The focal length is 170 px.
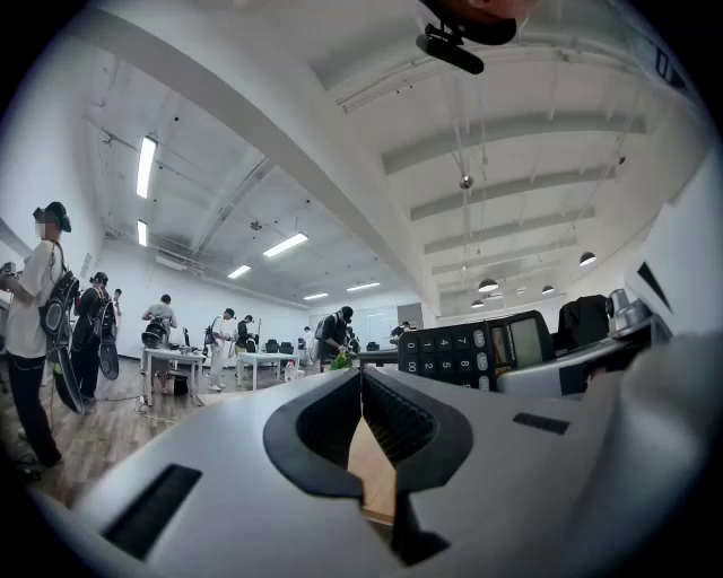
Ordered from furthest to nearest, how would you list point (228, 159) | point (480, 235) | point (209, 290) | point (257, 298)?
point (257, 298), point (209, 290), point (480, 235), point (228, 159)

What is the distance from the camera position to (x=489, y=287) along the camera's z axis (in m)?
3.613

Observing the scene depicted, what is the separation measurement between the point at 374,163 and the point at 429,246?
328.9 cm

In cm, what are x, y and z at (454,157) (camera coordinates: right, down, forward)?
(136.5, -189.5, 195.5)

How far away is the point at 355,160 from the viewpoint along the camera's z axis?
1566 mm

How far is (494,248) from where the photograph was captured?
4590mm

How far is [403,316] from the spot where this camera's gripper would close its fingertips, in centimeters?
609.6

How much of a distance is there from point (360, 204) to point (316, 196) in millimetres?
430

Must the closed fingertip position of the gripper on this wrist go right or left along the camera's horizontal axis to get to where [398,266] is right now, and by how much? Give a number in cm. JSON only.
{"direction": "right", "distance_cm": 55.6}

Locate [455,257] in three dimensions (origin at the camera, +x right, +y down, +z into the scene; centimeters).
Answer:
(317.1, -97.0, 525.9)

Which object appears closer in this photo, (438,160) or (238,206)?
(438,160)

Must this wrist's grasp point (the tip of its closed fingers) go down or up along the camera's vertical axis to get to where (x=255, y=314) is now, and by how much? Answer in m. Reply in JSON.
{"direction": "down", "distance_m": 1.009}

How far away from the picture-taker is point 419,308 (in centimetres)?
573.8

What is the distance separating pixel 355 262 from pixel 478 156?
14.688 feet

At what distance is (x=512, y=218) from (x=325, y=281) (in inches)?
270.14

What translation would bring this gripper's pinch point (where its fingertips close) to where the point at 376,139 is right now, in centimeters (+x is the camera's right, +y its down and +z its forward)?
(21.9, -222.0, 192.7)

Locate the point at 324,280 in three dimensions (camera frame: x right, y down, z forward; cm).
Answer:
(-156.1, -26.8, 719.4)

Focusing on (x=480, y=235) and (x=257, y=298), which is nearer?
(x=480, y=235)

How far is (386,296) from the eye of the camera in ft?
21.103

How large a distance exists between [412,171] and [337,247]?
2926mm

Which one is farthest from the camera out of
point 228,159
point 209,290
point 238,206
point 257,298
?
point 257,298

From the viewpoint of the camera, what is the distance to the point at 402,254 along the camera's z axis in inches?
101.09

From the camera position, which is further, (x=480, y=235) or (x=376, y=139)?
(x=480, y=235)

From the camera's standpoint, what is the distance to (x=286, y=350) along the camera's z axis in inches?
220.08

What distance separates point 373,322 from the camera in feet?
20.886

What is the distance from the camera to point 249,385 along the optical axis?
3.389 meters

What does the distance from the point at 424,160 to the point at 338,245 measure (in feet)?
10.310
